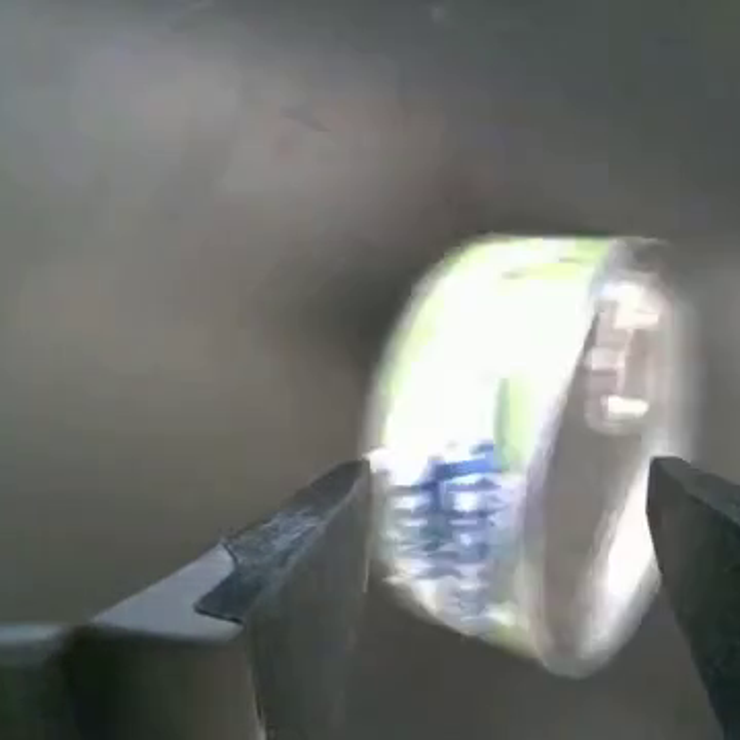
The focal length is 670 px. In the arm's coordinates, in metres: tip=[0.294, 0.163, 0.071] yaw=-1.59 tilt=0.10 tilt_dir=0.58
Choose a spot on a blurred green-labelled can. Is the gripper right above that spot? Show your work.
Blurred green-labelled can: pixel (529, 463)
Where the gripper would land: (519, 463)
Offset right in the image: about 0.001 m
Offset up in the image: about 0.000 m
Image right, in the arm's axes = (cos(yaw), sin(yaw)) = (cos(-1.59), sin(-1.59)) = (-0.019, -1.000)
Image up, in the arm's axes = (-sin(yaw), cos(yaw)) = (1.000, -0.019)
Move = offset right * image right + offset up * image up = 0.001 * (-0.019, -1.000) + 0.000 * (1.000, -0.019) = (0.000, -0.001) m
Goal = tip + move = (0.294, 0.163) + (0.000, -0.001) = (0.294, 0.162) m
Length of the move = sqrt(0.000^2 + (-0.001)^2) = 0.001 m
Lined up (within 0.02 m)? 0.001 < 0.02, so yes
